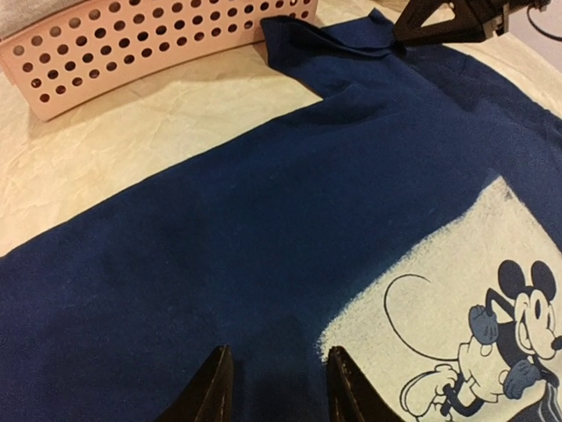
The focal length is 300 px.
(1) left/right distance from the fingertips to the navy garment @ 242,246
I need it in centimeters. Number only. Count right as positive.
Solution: -1.8
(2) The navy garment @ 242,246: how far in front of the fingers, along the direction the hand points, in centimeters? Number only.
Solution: 6.0
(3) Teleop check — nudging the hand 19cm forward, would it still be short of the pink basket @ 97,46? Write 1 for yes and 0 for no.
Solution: 0
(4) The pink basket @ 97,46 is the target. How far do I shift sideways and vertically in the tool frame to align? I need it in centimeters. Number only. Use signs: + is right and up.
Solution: -13.2, 12.2
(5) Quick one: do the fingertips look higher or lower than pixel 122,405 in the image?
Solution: higher
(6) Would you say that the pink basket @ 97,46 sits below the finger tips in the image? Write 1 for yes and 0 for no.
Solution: 0
